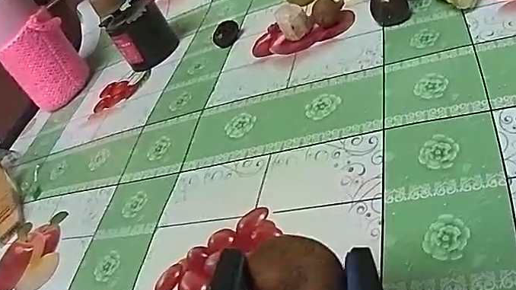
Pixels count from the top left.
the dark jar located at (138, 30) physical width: 0.055 m
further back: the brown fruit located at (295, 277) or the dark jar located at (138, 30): the dark jar
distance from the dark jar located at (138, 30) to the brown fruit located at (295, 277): 0.371 m
